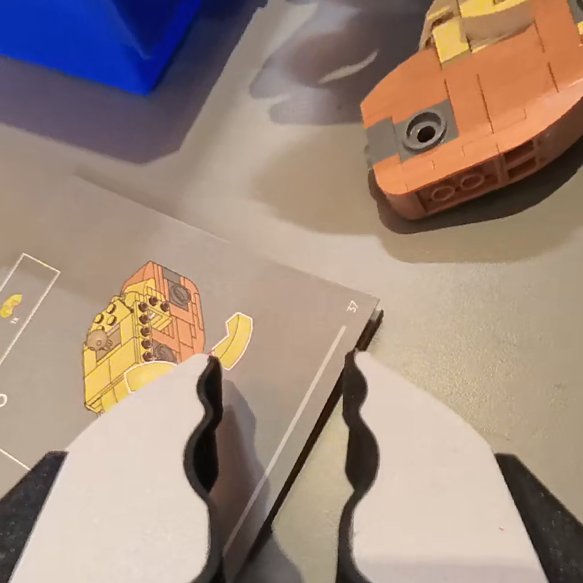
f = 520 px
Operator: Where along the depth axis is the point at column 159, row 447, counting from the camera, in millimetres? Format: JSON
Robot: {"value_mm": 89}
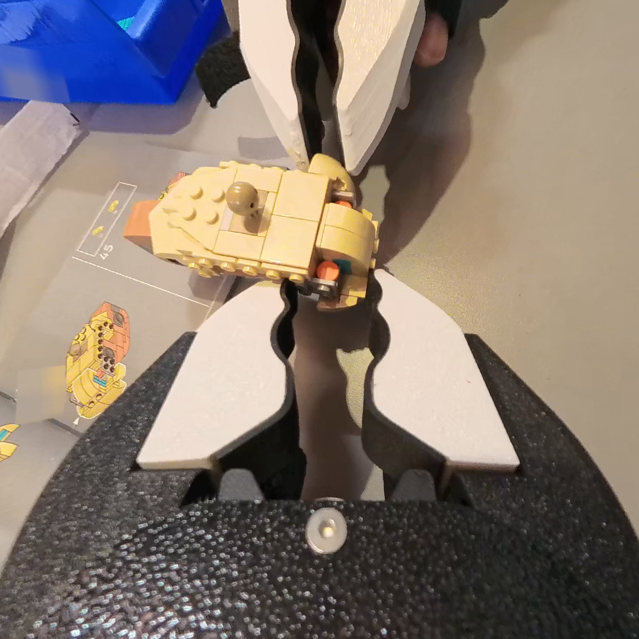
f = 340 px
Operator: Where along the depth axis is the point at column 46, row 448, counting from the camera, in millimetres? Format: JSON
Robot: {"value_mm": 157}
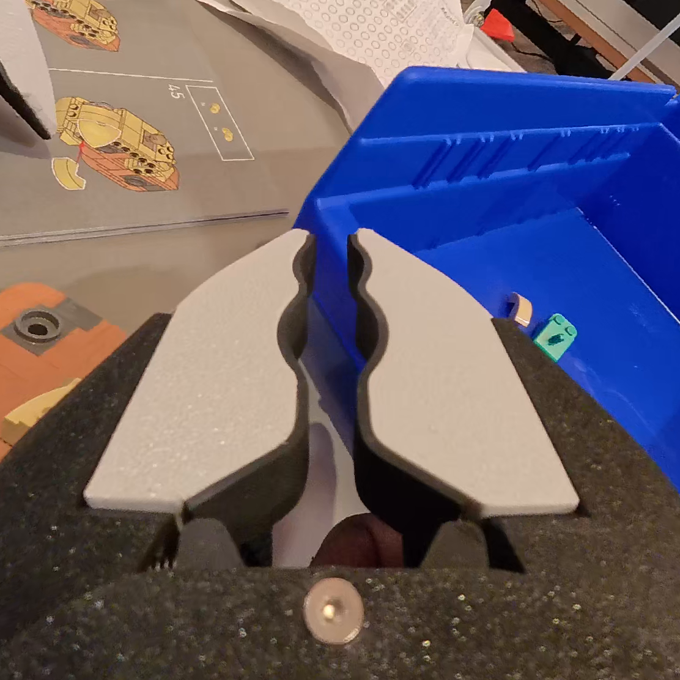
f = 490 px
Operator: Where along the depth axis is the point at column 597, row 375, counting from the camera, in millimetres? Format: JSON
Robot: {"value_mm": 276}
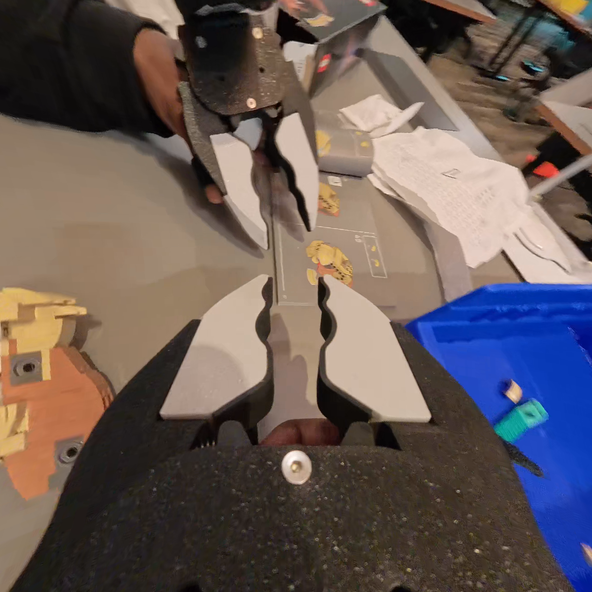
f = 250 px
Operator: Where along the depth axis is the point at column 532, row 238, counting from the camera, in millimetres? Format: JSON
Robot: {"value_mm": 367}
